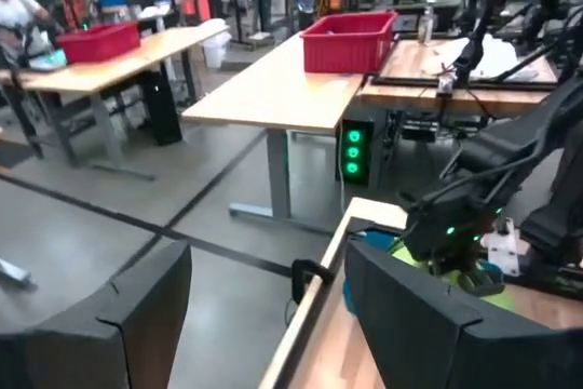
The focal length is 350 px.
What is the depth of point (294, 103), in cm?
168.6
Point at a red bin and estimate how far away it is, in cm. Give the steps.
Location: (93, 44)
Opposite edges: (64, 52), (139, 33)
Apparent size = √((139 - 64)² + (52 - 33)²) = 77 px
Real size ≈ 65.5 cm
Depth = focal length × real size / apparent size = 350 × 65.5 / 77 = 297.7 cm
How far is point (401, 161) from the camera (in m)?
2.57
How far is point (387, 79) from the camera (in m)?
1.75
